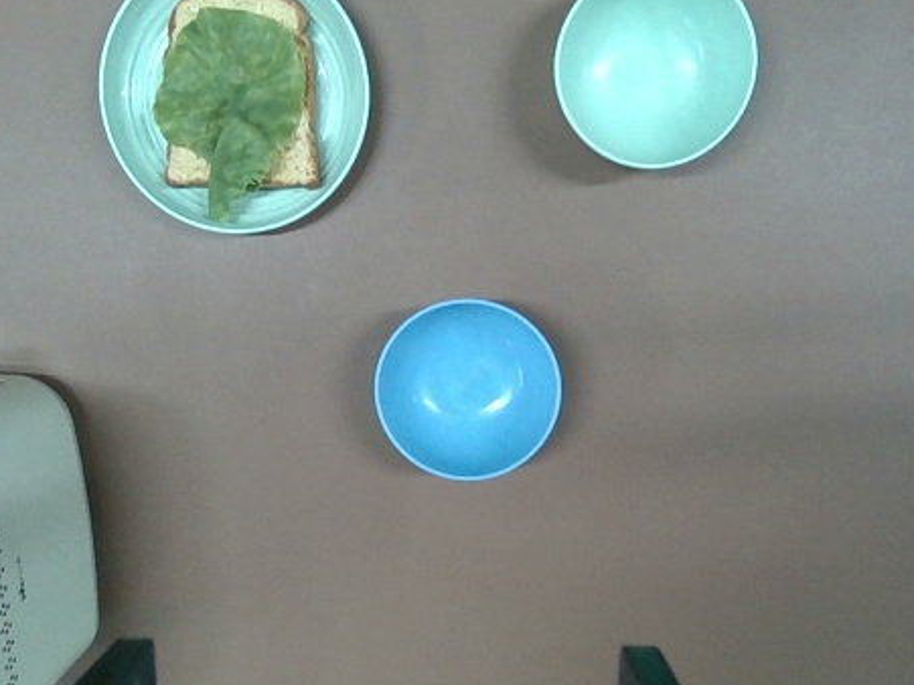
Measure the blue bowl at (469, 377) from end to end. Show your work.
Physical size ≈ 13.7 cm
Edge pixels: (375, 389), (560, 389)
Size in pixels = 560 - 375 = 185 px
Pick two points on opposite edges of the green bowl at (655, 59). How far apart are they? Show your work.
Physical size ≈ 13.5 cm
Edge pixels: (556, 62), (756, 62)
Size in pixels = 756 - 556 = 200 px
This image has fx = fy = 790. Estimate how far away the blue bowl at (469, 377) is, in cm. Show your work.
Depth = focal length × physical size / size in pixels = 790 × 13.7 / 185 = 58.5 cm
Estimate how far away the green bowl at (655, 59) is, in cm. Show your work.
Depth = focal length × physical size / size in pixels = 790 × 13.5 / 200 = 53.3 cm
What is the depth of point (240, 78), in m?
0.557
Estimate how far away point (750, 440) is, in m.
0.625
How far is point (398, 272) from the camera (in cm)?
61.3
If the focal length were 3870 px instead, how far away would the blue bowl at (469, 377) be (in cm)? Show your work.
Depth = focal length × physical size / size in pixels = 3870 × 13.7 / 185 = 286.6 cm
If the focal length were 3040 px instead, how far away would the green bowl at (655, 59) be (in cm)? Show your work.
Depth = focal length × physical size / size in pixels = 3040 × 13.5 / 200 = 205.2 cm
